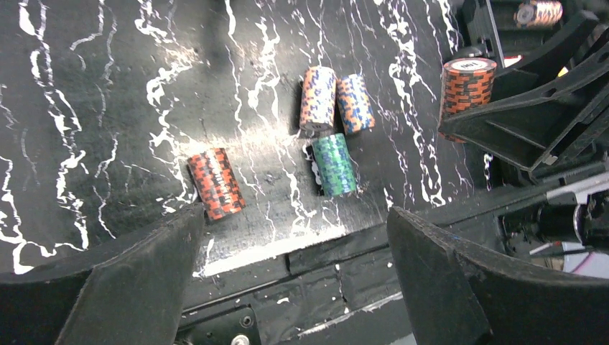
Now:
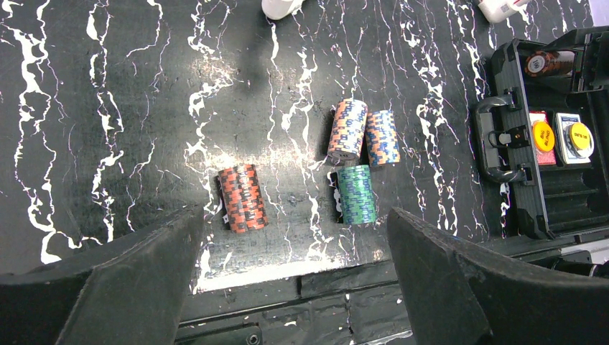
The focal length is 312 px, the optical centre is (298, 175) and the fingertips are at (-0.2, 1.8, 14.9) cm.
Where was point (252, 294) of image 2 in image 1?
[241, 277]
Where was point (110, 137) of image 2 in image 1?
[68, 138]
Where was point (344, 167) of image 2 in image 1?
[318, 139]
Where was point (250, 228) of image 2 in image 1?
[227, 212]
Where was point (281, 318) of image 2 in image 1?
[272, 296]
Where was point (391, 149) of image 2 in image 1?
[365, 114]
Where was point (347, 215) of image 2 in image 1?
[327, 187]
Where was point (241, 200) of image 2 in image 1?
[214, 186]
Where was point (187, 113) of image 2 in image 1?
[146, 103]
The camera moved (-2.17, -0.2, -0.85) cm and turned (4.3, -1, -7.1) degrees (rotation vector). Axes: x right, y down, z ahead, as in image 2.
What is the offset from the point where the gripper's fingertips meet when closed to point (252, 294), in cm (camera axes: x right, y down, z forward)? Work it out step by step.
Match in image 1: (241, 277)
Lens distortion: small
With the camera's turn undone = (241, 277) rotated by (-4.3, 1, 7.1) degrees = (231, 295)
Parallax in x = 231 - 252 = -21 px
Pixels from centre = 231 - 298 = -67 px
Depth = (focal length * move right - pixels from centre * move ahead) / parallax = (312 * (-2.17) - (-67) * (-0.85)) / (-21) = (-677.04 - 56.95) / (-21) = -733.99 / (-21) = 35.0 cm
Right of the camera = (x - centre x) * depth / focal length = (252 - 298) * 35.0 / 312 = -5.2 cm
Down from the camera = (y - centre y) * depth / focal length = (294 - 175) * 35.0 / 312 = 13.3 cm
From the fingertips = (right, down, depth) - fingertips = (-5.2, 13.3, 35.0) - (-0.2, 1.8, 14.9) = (-5.0, 11.5, 20.1) cm
Would the fingertips close on that exact spot? no
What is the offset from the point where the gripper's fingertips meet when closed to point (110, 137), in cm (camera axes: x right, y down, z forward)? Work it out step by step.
Match in image 1: (68, 138)
Lens distortion: small
With the camera's turn undone = (68, 138) rotated by (-4.3, 1, 7.1) degrees = (83, 135)
Parallax in x = 83 - 110 = -27 px
Pixels from centre = 83 - 298 = -215 px
Depth = (focal length * move right - pixels from centre * move ahead) / parallax = (312 * (-2.17) - (-215) * (-0.85)) / (-27) = (-677.04 - 182.75) / (-27) = -859.79 / (-27) = 31.8 cm
Right of the camera ≈ -19.4 cm
Down from the camera ≈ -3.9 cm
From the fingertips = (right, down, depth) - fingertips = (-19.4, -3.9, 31.8) - (-0.2, 1.8, 14.9) = (-19.2, -5.7, 16.9) cm
Would the fingertips close on that exact spot? no
